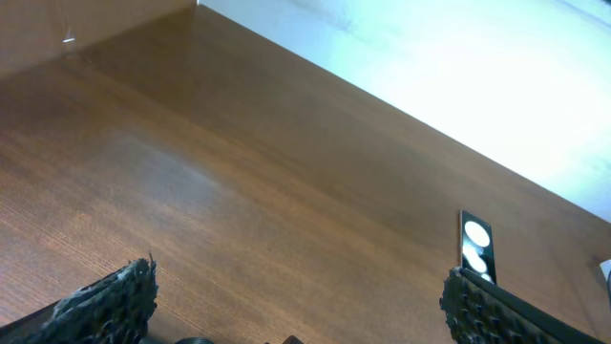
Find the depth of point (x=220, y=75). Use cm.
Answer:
67.2 centimetres
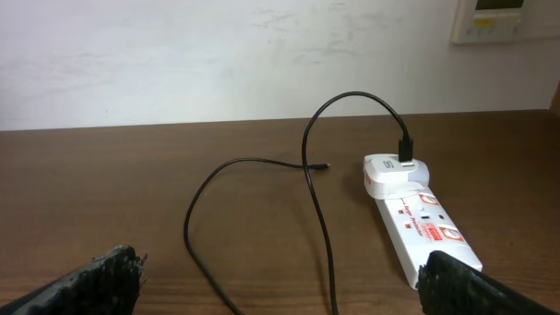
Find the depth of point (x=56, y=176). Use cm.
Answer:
47.8 centimetres
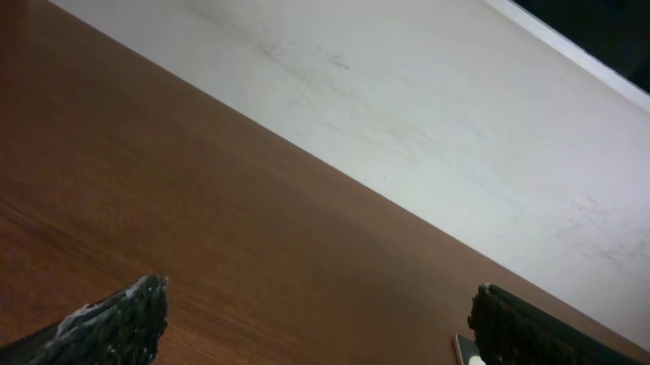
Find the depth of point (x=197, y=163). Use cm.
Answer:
43.3 centimetres
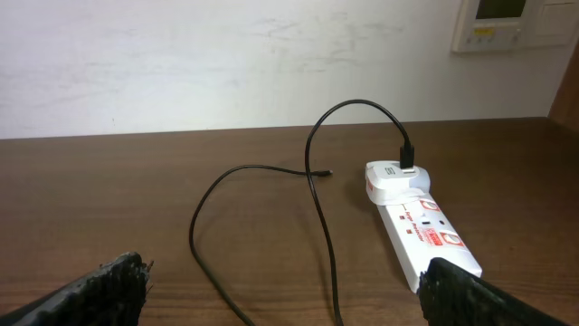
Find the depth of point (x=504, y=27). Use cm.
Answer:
53.0 centimetres
